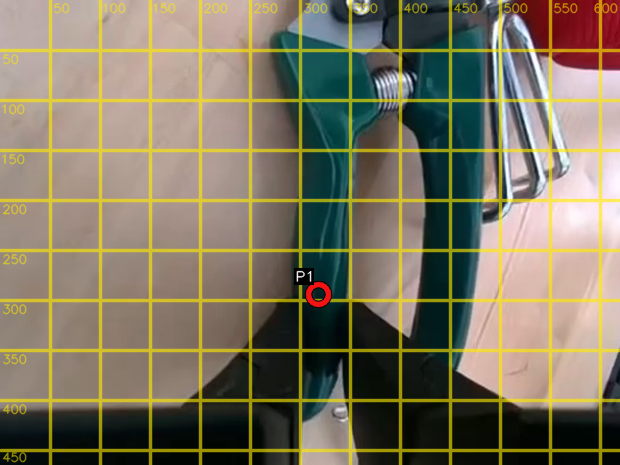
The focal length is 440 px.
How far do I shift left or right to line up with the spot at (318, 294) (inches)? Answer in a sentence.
To line the gripper up with the spot at (318, 294), it needs to move 0.1 in to the left.
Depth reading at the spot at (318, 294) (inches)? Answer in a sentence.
Seen from the camera, the spot at (318, 294) lies at a depth of 3.5 in.
